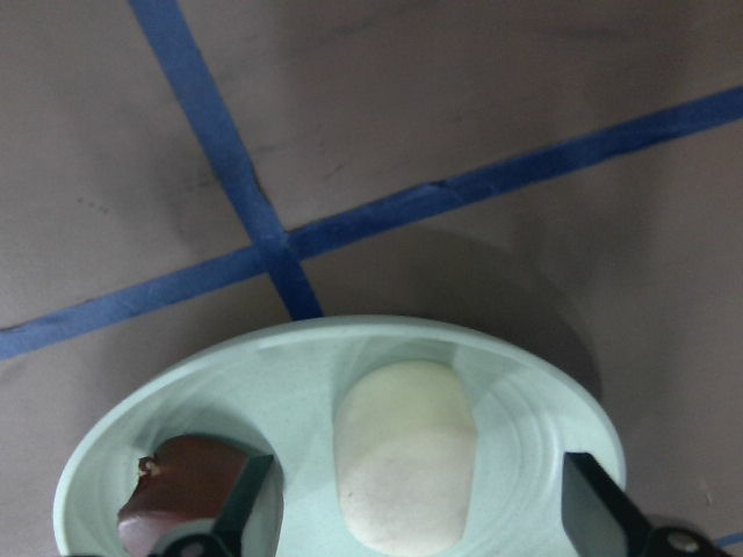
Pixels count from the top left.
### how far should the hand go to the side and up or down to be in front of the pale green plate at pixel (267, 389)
The offset is 1.9 inches to the left and 0.8 inches up.

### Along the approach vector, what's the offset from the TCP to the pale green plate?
That'd be 0.8 inches.

